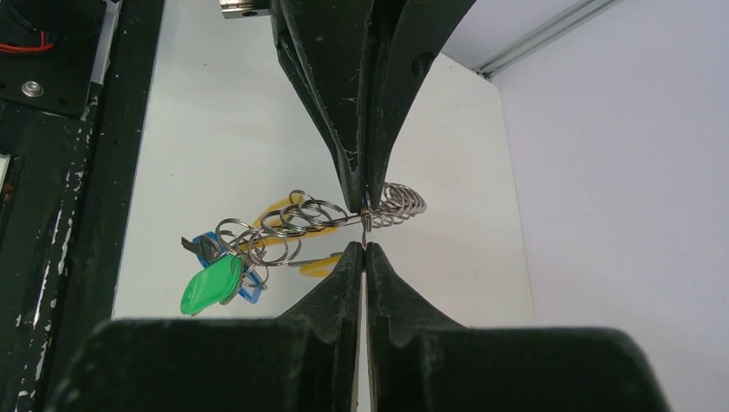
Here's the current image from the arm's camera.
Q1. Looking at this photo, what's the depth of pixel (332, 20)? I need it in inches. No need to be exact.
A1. 4 in

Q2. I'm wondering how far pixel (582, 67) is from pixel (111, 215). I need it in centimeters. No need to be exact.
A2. 82 cm

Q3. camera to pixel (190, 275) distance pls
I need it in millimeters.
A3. 370 mm

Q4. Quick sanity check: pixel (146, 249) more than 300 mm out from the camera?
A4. yes

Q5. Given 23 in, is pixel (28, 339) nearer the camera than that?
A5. yes

